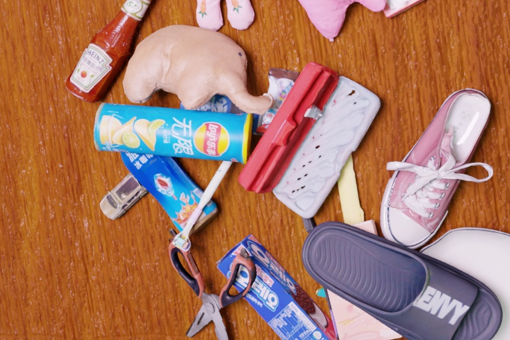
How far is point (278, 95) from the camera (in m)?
0.865
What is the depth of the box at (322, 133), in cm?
83.1
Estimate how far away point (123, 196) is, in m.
0.920
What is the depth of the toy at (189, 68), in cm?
85.8
